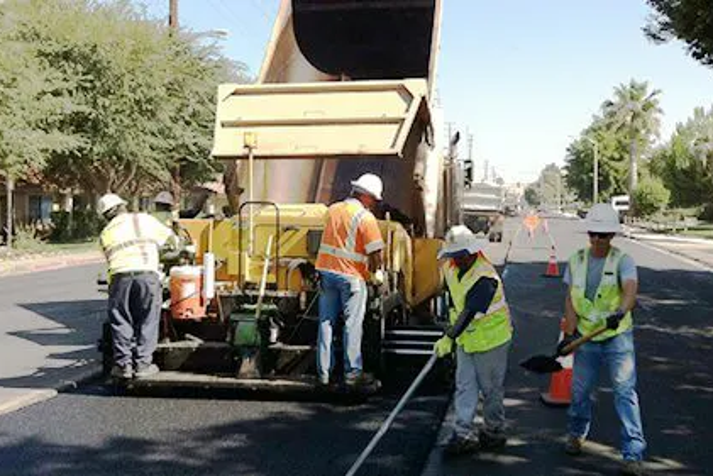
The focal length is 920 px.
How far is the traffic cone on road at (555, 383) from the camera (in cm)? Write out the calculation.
Edge pixels: (562, 357), (558, 405)
Real span ≈ 38.1 cm
Span in pixels = sqrt((562 - 558)^2 + (405 - 357)^2) = 48 px
Distance = focal length * real span / span in pixels = 920 * 38.1 / 48 = 730.2 cm
